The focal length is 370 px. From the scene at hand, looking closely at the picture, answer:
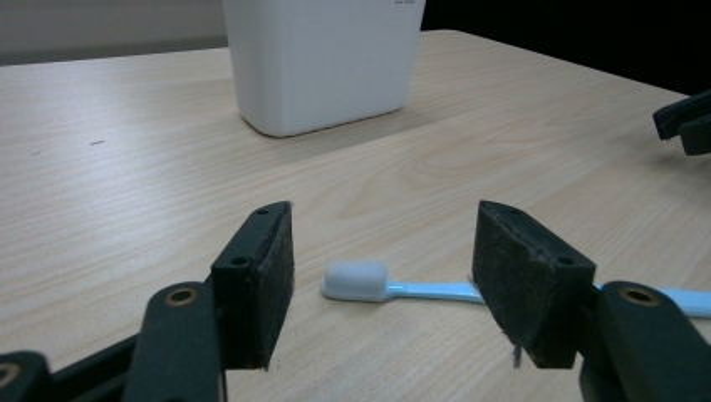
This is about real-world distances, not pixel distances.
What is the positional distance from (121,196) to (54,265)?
0.168 ft

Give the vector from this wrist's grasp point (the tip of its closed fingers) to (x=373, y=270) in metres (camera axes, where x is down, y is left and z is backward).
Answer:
(0.022, 0.002, -0.040)

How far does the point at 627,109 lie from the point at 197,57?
0.488 metres

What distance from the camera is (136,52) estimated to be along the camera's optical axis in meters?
1.400

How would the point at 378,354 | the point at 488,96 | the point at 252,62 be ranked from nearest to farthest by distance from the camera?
the point at 378,354
the point at 252,62
the point at 488,96

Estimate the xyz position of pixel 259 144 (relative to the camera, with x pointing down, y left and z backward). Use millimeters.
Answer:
(-40, 68, -258)

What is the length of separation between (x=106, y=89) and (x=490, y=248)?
0.352 metres

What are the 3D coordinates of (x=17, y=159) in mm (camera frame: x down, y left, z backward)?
(-25, 200, -214)

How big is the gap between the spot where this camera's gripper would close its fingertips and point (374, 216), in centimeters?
9.0

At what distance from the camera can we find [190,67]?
37.9 cm

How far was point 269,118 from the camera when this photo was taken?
0.256 meters

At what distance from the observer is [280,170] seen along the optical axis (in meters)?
0.233

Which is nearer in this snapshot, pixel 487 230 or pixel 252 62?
pixel 487 230

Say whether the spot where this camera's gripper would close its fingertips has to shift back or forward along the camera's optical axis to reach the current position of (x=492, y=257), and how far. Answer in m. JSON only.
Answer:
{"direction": "back", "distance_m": 0.023}

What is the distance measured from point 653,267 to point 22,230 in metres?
0.315

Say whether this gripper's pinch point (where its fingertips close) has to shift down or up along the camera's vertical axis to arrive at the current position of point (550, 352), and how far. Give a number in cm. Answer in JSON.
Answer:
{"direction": "down", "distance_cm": 2.3}

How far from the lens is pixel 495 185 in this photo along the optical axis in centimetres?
24.4

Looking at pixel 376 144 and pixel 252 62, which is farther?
pixel 376 144

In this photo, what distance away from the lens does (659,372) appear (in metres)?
0.049

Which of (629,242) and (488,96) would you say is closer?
(629,242)

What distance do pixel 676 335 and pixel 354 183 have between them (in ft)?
0.604

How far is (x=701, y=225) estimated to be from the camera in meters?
0.228

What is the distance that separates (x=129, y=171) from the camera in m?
0.216

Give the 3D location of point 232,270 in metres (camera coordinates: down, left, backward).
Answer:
(0.013, 0.023, -0.068)

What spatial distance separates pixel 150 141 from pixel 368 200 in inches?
6.14

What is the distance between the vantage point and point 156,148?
0.787ft

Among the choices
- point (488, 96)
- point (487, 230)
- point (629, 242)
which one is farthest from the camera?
point (488, 96)
